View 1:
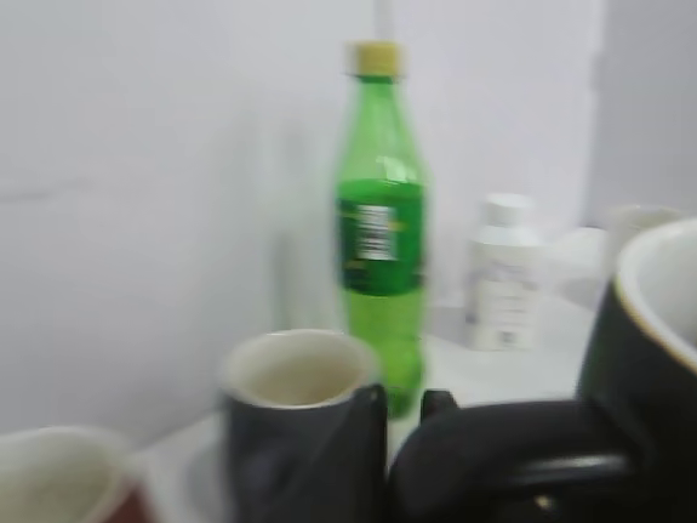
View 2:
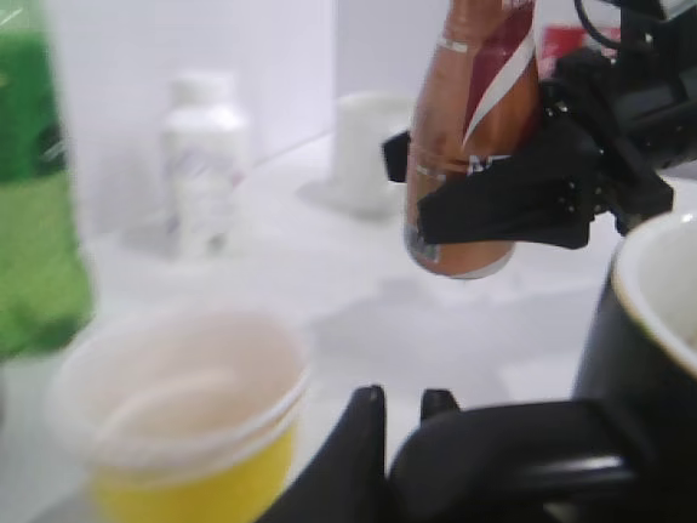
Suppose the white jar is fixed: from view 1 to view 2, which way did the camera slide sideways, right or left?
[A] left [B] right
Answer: [B] right
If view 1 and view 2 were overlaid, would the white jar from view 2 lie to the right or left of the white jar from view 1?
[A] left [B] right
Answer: [A] left
